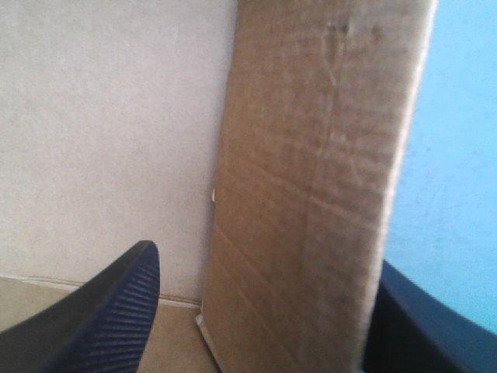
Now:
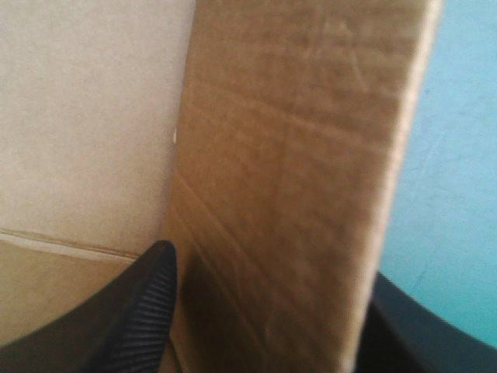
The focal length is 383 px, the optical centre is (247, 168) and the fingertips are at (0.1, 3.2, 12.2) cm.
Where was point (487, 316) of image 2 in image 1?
out of view
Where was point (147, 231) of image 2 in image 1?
[189, 276]
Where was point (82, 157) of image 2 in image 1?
[132, 216]
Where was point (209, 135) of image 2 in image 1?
[244, 200]
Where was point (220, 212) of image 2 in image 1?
[257, 263]
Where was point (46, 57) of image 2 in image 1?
[100, 135]
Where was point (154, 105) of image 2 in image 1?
[191, 169]
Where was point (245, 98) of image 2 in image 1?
[273, 176]
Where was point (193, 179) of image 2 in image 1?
[233, 234]
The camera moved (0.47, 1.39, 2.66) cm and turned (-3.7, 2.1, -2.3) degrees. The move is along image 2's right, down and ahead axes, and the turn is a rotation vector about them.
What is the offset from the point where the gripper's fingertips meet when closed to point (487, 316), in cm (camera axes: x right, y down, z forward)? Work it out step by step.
In image 1: out of view, so can't triangulate
Depth by eye ≈ 17.9 cm
Right of the camera = (x - centre x) * depth / focal length = (487 - 247) * 17.9 / 383 = 11.2 cm
Down from the camera = (y - centre y) * depth / focal length = (316 - 168) * 17.9 / 383 = 6.9 cm
Offset = (right, down, depth) - fingertips = (11.2, 6.9, 17.9) - (0.1, 3.2, 12.2) = (11.1, 3.7, 5.7) cm
Between the fingers? no
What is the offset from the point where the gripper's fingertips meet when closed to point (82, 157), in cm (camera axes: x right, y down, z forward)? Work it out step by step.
In image 1: (132, 216)
Lens distortion: small
Corrected for the turn = (132, 216) rotated by (3.7, -2.1, 2.3) degrees = (116, 187)
Shift in x = 116 - 82 = 34 px
Pixels from centre = 116 - 247 = -131 px
Depth = (focal length * move right - pixels from centre * move ahead) / shift = (383 * 0.47 - (-131) * 2.66) / 34 = (180.01 - (-348.46)) / 34 = 528.47 / 34 = 15.5 cm
Right of the camera = (x - centre x) * depth / focal length = (82 - 247) * 15.5 / 383 = -6.7 cm
Down from the camera = (y - centre y) * depth / focal length = (157 - 168) * 15.5 / 383 = -0.4 cm
Offset = (right, down, depth) - fingertips = (-6.7, -0.4, 15.5) - (0.1, 3.2, 12.2) = (-6.8, -3.6, 3.3) cm
Between the fingers? no
